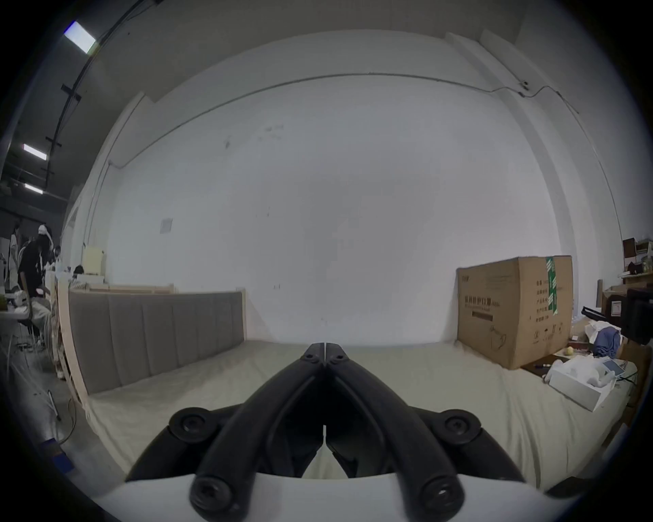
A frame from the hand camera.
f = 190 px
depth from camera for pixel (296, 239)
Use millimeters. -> 1346 millimeters
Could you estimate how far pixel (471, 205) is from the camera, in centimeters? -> 116.5 centimeters
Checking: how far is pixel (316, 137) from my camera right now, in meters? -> 1.431 meters
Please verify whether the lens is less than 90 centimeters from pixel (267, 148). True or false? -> false
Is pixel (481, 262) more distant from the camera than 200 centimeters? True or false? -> false
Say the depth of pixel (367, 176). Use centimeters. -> 131.9 centimeters
